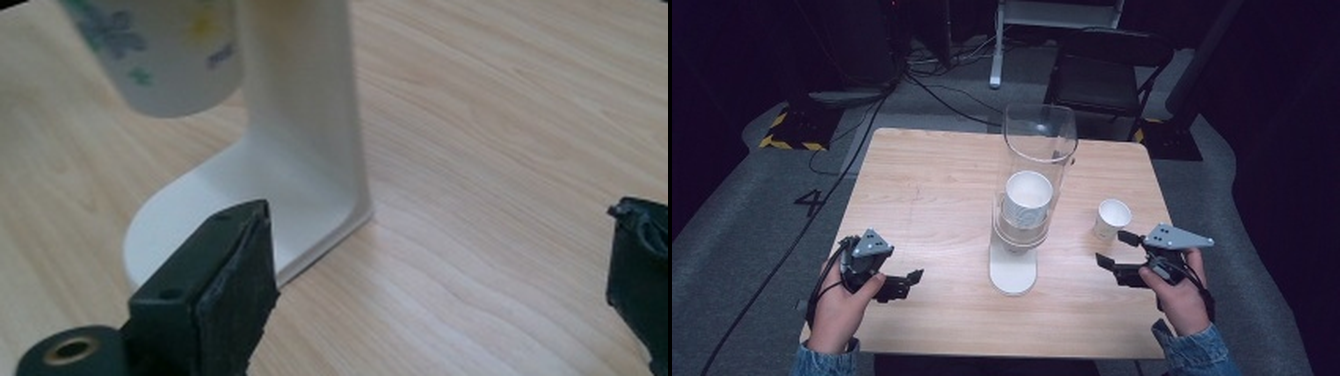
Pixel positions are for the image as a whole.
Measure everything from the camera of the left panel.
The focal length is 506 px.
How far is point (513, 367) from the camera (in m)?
0.23
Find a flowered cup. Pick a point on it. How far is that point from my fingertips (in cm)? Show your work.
Where the fingertips would meet: at (438, 221), depth ≈ 11.2 cm
Flowered cup: at (167, 29), depth ≈ 17.5 cm
Ahead = object depth - fingertip depth = 17.5 - 11.2 = 6.3 cm
Right of the fingertips ≈ -8.9 cm
Down from the fingertips ≈ -6.3 cm
Total distance = √(ahead² + right² + down²) = √(6.3² + (-8.9)² + (-6.3)²) = 12.6 cm
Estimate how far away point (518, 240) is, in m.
0.28
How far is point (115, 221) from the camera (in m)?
0.30
